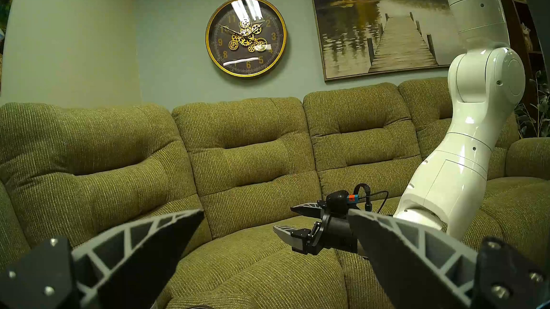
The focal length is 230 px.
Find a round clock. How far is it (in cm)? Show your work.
Position in the image: (246, 35)
Endpoints: (217, 65), (275, 7)
Apparent size = √((275 - 217)² + (65 - 7)²) = 82 px
True size ≈ 58.7 cm
Distance = focal length · true size / apparent size = 230 · 58.7 / 82 = 164.6 cm
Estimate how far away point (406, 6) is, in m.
1.516
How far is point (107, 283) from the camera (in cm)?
5.6
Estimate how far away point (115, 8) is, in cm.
148.3
